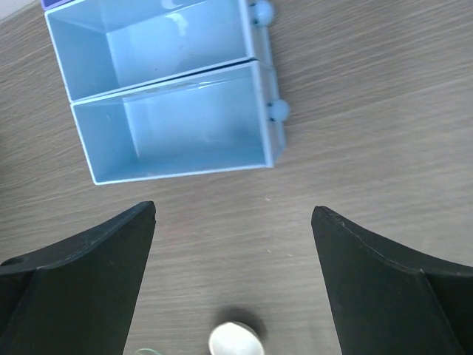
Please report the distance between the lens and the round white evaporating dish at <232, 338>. approx. 332 mm
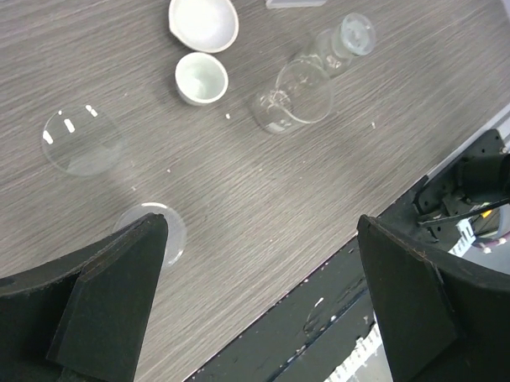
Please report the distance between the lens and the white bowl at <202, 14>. approx. 313 mm
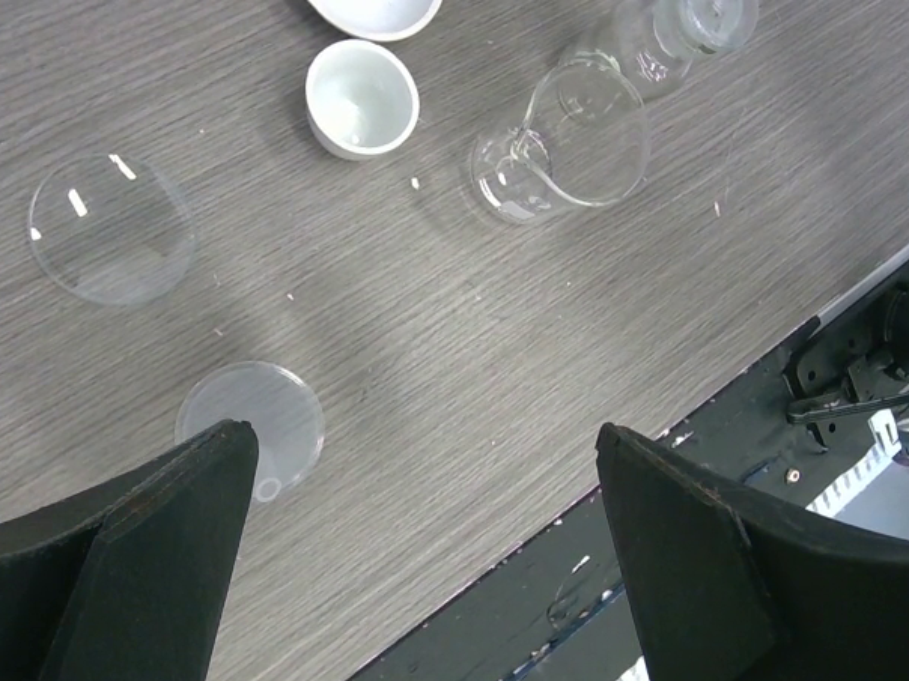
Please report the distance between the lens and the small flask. approx. 244 mm
